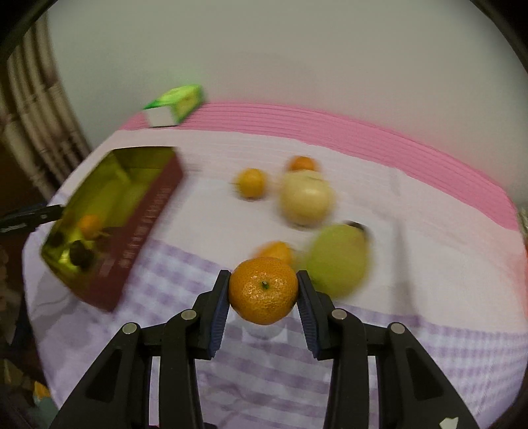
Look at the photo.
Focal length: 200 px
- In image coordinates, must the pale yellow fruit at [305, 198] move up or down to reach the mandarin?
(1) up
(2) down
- 2
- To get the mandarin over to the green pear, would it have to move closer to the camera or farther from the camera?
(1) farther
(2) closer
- 1
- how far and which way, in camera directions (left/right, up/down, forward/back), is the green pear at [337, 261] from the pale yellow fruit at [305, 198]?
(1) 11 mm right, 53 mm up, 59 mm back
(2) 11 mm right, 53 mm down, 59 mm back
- 2
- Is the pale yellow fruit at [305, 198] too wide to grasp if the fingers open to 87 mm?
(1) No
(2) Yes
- 1
